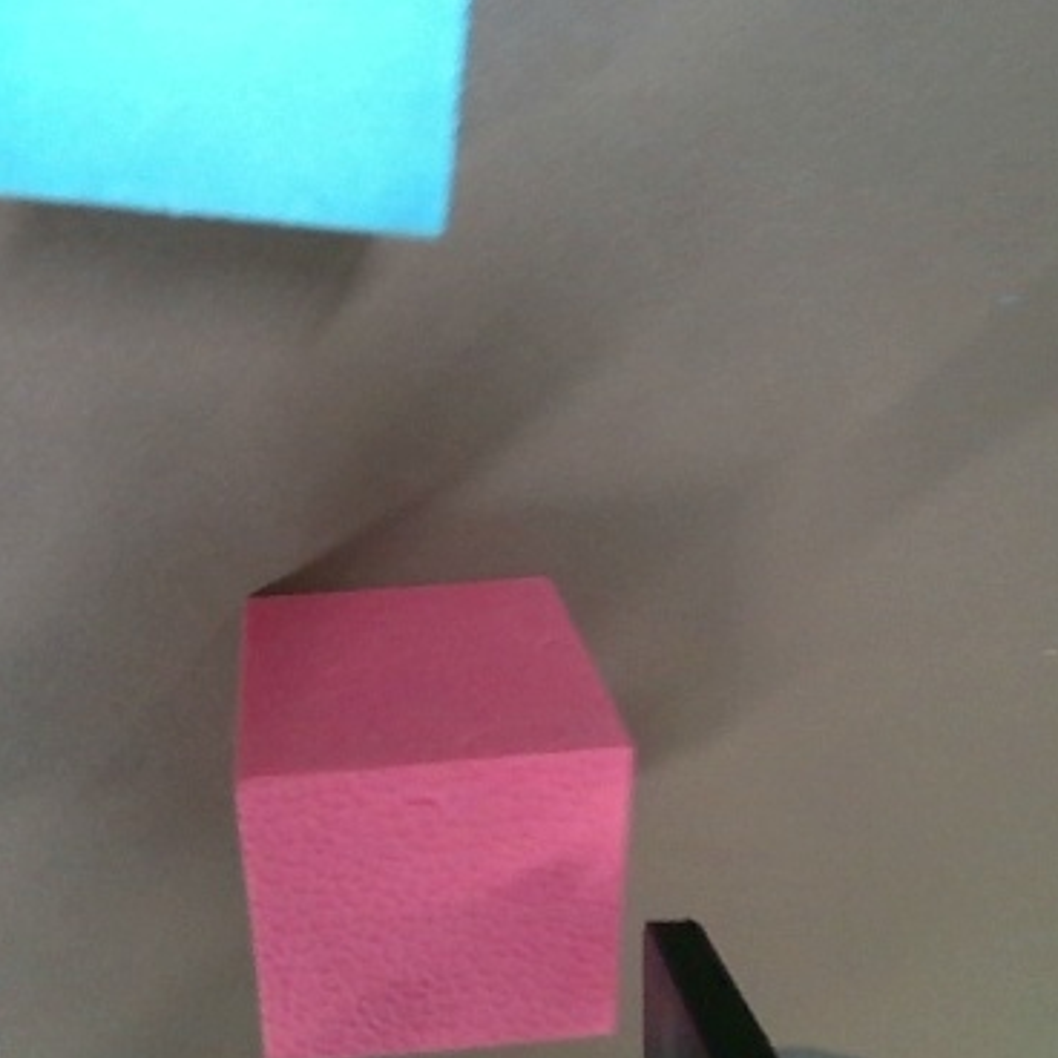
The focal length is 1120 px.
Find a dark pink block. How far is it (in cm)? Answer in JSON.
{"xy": [432, 812], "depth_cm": 16.9}
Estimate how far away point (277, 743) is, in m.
0.174
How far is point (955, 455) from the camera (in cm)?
21.6
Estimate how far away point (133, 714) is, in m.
0.225
